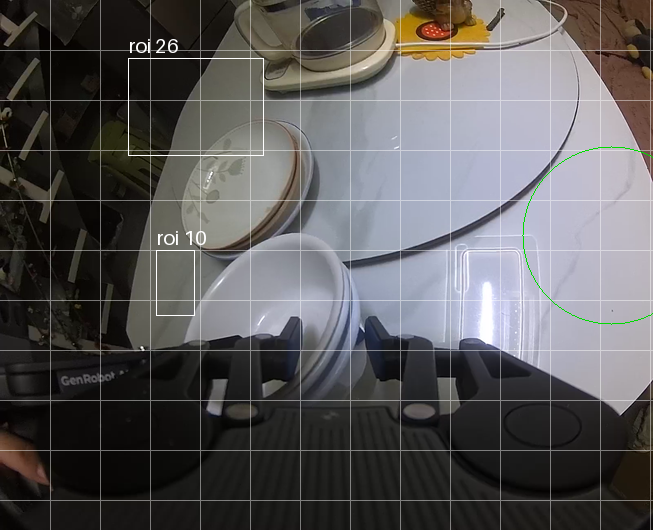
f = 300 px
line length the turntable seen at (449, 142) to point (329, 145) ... 15.5 cm
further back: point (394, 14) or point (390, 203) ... point (394, 14)
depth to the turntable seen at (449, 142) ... 32.1 cm
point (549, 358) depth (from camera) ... 22.8 cm
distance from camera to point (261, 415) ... 5.3 cm
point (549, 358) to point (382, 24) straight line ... 47.2 cm
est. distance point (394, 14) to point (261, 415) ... 63.9 cm
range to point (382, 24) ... 34.5 cm
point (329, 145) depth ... 38.6 cm
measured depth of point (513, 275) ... 27.0 cm
